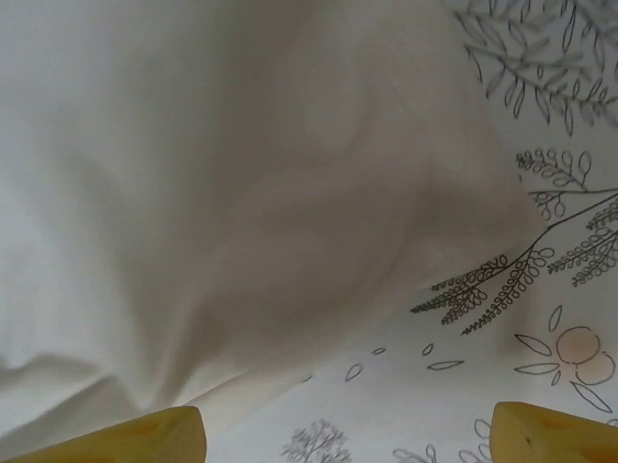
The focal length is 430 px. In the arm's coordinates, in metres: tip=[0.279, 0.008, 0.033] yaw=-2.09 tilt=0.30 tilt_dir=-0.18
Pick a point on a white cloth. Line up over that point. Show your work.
White cloth: at (231, 179)
Going straight down, the gripper lands at: (354, 382)
Error right in the image ≈ -0.029 m
Error up in the image ≈ 0.053 m
Image right, in the arm's axes = (cos(yaw), sin(yaw)) = (cos(-2.09), sin(-2.09)) = (-0.496, -0.868)
Image up, in the arm's axes = (-sin(yaw), cos(yaw)) = (0.868, -0.496)
Move = error right × image right + error up × image up = -0.029 × (-0.496, -0.868) + 0.053 × (0.868, -0.496) = (0.060, -0.001) m
New position = tip + move = (0.279, 0.008) + (0.060, -0.001) = (0.339, 0.007) m
Distance to move = √(0.060² + (-0.001)²) = 0.060 m
Lined up to begin with (within 0.02 m)? 0.060 ≥ 0.02, so no
